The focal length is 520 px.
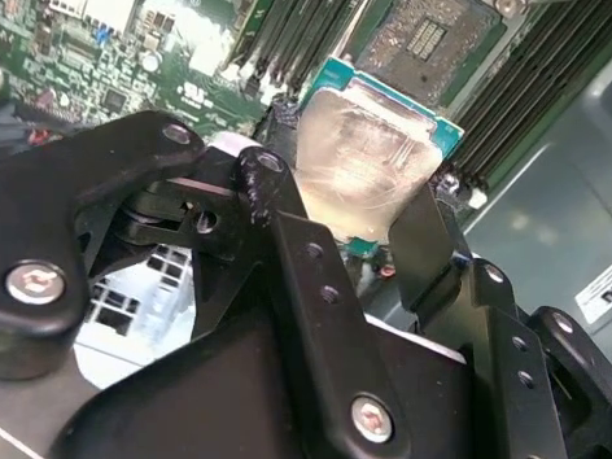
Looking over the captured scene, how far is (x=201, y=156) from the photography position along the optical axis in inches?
4.27

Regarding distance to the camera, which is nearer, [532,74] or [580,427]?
[580,427]

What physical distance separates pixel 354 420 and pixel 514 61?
9.86 inches

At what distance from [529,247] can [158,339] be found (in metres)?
0.209

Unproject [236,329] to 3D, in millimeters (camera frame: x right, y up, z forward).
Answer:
(-10, -14, 75)

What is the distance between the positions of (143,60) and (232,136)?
0.570 ft

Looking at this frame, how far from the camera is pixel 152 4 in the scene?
9.95 inches

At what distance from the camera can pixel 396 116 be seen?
138 mm

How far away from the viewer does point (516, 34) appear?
0.831 ft

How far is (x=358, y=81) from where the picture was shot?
134mm

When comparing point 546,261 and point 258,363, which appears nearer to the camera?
point 258,363

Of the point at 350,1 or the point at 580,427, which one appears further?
the point at 350,1

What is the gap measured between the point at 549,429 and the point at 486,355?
16mm

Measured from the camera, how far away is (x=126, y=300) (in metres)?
0.312

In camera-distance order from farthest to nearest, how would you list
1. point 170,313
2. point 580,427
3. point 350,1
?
point 170,313
point 350,1
point 580,427

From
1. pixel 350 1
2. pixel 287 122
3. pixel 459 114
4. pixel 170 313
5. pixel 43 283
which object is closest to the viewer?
pixel 43 283

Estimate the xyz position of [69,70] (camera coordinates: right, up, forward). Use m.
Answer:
(-0.128, 0.086, 0.276)

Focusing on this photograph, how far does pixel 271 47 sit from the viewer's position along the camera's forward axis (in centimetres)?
26.0

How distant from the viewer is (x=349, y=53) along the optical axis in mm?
262

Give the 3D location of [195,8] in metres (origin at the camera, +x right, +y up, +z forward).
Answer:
(-0.056, 0.111, 0.253)

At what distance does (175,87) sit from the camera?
0.280 metres

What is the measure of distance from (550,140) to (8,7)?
29.6 centimetres

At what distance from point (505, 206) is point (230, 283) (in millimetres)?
240
